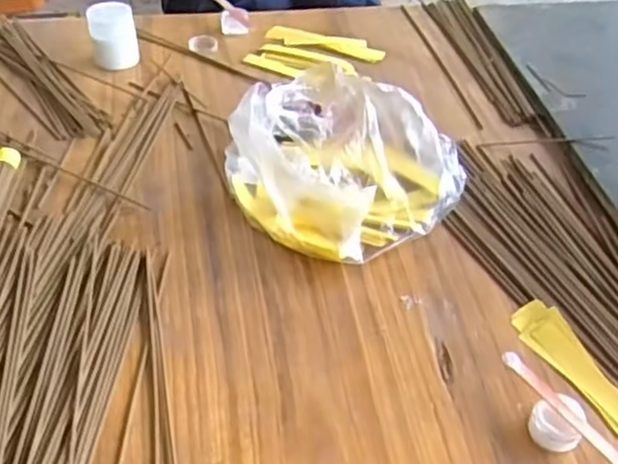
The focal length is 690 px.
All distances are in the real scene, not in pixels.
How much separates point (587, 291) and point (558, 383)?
10.5 centimetres

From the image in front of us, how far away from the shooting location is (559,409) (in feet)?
1.618

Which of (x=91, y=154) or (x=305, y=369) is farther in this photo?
(x=91, y=154)

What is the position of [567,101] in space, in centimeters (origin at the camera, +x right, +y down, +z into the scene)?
(30.1, -15.3, 79.6)

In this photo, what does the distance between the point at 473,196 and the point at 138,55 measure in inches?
17.85

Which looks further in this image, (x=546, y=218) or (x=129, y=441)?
(x=546, y=218)

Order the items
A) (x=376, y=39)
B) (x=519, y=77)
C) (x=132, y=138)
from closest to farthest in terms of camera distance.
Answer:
(x=132, y=138), (x=519, y=77), (x=376, y=39)

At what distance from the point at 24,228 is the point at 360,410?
353 mm

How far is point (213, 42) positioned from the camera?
2.976ft

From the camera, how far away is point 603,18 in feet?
3.212

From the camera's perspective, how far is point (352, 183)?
0.645 meters

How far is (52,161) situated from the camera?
714 millimetres

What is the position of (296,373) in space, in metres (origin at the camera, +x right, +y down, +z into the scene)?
(-0.009, 0.111, 0.538)

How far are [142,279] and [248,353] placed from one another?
0.393 feet

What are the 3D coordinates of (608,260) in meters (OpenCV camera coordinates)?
(0.275, 0.026, 0.627)

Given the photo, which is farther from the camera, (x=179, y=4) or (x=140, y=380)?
(x=179, y=4)

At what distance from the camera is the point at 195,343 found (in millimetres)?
554

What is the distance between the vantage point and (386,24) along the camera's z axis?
0.971 m

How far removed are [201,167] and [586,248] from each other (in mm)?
389

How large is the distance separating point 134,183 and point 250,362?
252 mm

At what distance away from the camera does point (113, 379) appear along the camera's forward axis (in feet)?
1.718

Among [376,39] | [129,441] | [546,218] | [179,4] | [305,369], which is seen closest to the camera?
[129,441]

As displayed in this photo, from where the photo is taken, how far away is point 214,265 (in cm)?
62.1
